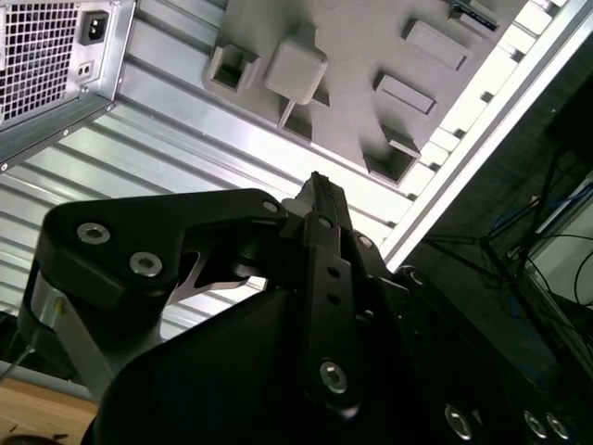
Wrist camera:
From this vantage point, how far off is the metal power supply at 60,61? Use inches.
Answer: 10.3 inches.
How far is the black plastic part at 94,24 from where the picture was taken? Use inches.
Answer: 11.2 inches.
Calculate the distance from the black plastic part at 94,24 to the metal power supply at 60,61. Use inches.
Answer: 1.9 inches.
